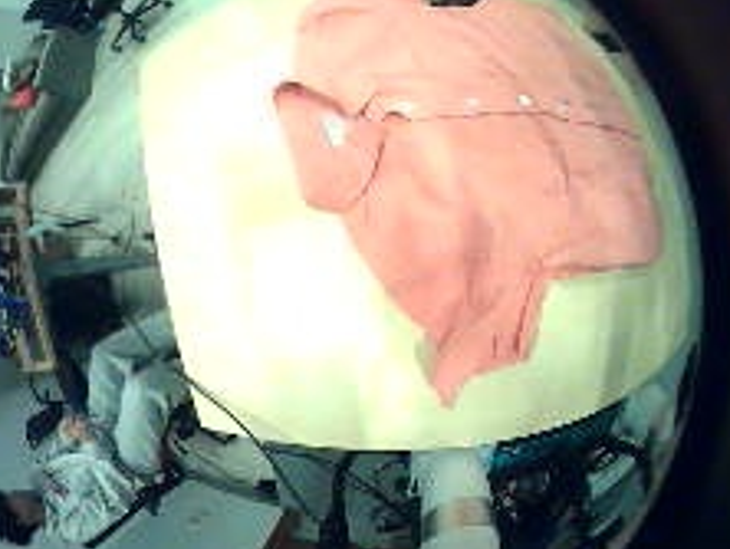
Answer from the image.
what is distance of the spot at 231,366 to the camera Answer: 31.3 cm.
So how far away from us is the spot at 244,461 in this picture? Answer: 120.3 cm.
Which object, the spot at 133,139 or the spot at 172,251, has more distance to the camera? Answer: The spot at 133,139.
Which has the larger distance to the camera, the spot at 481,251 or the spot at 244,340? Answer: The spot at 244,340.
In this picture, how far from the camera is the spot at 448,287? Answer: 28.7 cm.
I want to know how far the spot at 133,139 is from the spot at 244,461. Answer: 240.6 cm.
